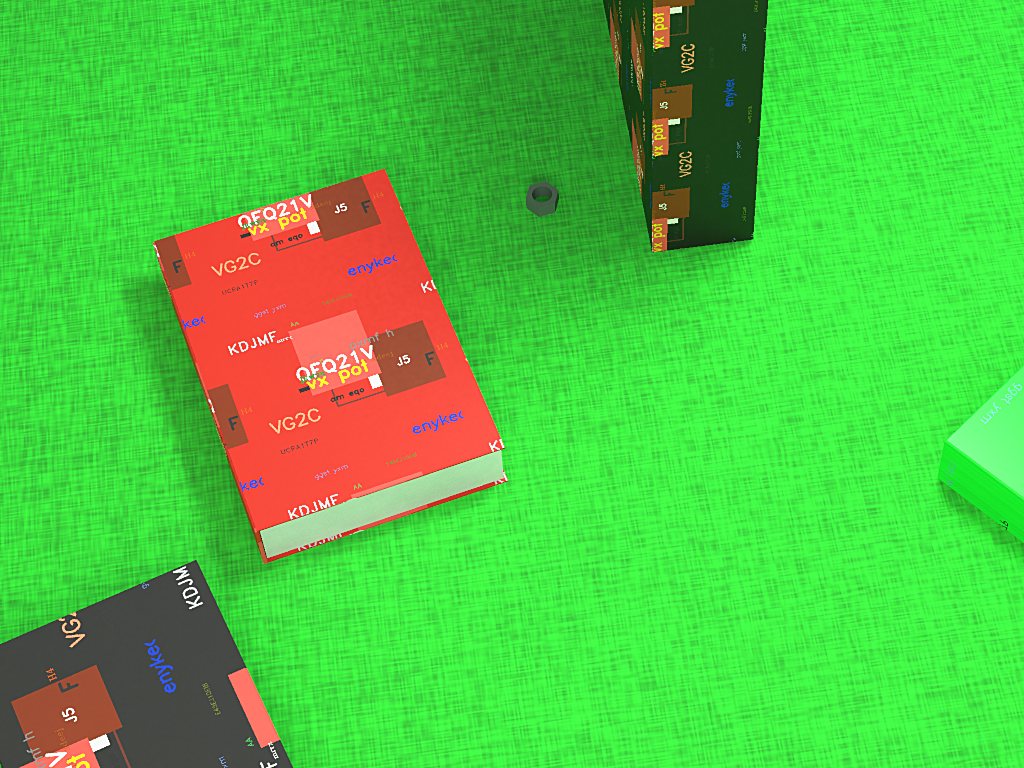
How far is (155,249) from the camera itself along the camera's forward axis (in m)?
1.25

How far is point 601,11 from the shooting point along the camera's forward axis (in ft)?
4.48

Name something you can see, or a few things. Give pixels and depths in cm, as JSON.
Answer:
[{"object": "book", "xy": [329, 365], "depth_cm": 120.0}]

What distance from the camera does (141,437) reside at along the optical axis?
1221 millimetres

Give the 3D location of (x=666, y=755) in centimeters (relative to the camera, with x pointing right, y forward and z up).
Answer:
(7.2, 111.1, -17.3)

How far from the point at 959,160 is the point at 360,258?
33.1cm

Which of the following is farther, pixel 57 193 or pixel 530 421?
pixel 57 193

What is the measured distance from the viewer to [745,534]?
1173 mm

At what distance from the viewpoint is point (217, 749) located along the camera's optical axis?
1087 millimetres

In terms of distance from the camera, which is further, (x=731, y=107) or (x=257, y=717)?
(x=731, y=107)

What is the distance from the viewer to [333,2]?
137.8 cm

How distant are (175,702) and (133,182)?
0.34 metres

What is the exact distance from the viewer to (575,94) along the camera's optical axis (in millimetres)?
1332

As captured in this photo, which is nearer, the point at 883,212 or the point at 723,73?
the point at 723,73

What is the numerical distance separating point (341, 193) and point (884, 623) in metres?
0.36

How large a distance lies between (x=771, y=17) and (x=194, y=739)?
54.2cm

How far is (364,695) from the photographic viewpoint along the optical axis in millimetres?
1135

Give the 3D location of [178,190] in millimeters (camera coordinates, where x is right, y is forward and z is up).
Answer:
(-183, 1308, 106)
